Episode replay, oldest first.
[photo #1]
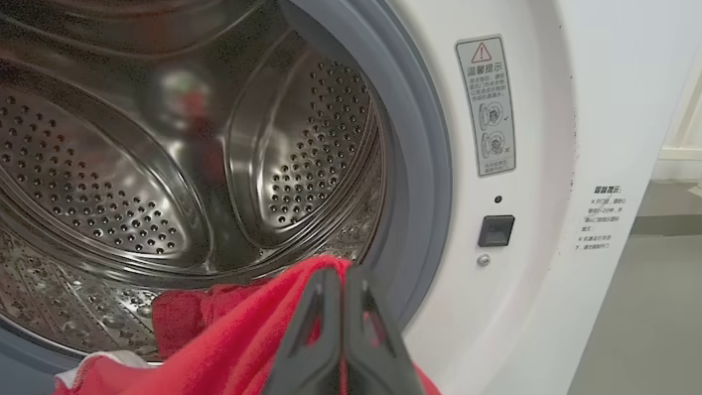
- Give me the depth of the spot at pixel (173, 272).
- 25.6 inches.
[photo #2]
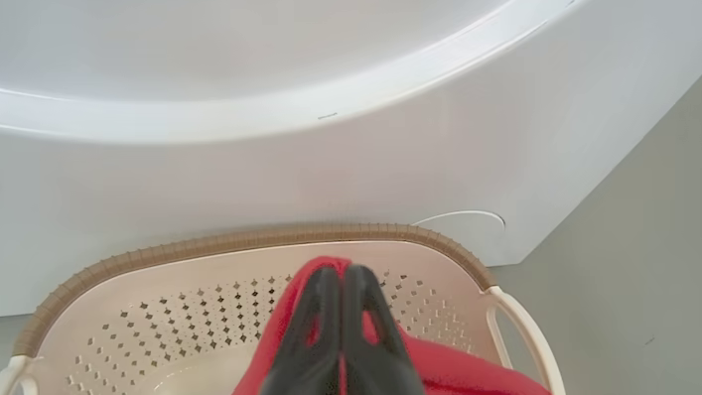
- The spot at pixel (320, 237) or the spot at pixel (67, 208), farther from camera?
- The spot at pixel (320, 237).
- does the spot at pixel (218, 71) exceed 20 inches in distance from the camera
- No.
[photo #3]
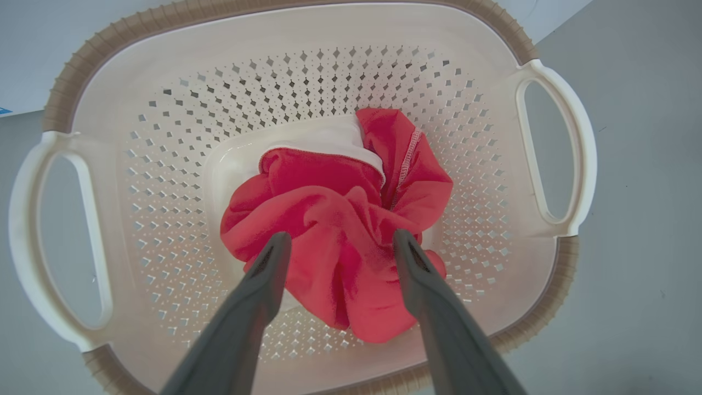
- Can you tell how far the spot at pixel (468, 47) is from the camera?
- 6.5 inches.
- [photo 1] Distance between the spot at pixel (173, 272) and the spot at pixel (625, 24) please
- 22.9 inches.
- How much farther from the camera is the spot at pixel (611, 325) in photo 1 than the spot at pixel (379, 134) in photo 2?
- 29.0 inches.
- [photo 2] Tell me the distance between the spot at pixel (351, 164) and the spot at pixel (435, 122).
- 2.2 inches.
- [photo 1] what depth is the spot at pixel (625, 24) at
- 10.2 inches.
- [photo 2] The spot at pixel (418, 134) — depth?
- 11.3 inches.
